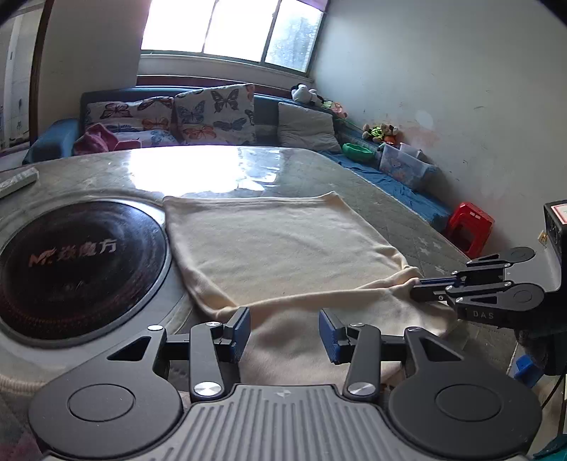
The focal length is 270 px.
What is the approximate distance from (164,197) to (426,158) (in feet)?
7.451

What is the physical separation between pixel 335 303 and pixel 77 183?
42.5 centimetres

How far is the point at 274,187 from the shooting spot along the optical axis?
1.505ft

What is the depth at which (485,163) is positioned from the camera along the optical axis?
1.547 meters

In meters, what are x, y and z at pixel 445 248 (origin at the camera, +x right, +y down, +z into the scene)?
(0.315, -0.003, 0.450)

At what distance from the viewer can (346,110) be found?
256.8cm

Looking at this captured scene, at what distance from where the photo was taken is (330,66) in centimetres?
259.5

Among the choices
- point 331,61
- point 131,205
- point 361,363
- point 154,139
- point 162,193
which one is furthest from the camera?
point 331,61

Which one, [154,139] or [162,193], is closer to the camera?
[162,193]

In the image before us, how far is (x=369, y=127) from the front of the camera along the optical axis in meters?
2.375

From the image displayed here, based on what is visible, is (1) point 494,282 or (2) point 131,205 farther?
(2) point 131,205

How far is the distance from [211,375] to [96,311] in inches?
7.10

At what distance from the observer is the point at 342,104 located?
2.597 metres

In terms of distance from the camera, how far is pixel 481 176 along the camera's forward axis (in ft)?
5.248

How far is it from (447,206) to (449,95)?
98.8 centimetres

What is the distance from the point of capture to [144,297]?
209 millimetres

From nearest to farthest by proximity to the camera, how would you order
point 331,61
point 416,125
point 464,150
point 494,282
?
point 494,282 → point 464,150 → point 416,125 → point 331,61

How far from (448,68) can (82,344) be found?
266.3 cm

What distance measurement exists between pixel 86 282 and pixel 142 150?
15.37 inches

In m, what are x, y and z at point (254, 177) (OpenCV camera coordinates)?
(-0.056, -0.134, 0.472)

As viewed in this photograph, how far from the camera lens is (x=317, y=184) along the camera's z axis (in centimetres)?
52.1

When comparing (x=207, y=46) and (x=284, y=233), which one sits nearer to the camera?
(x=284, y=233)

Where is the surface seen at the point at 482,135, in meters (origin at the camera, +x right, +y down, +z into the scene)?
(1.558, -0.902, 1.505)
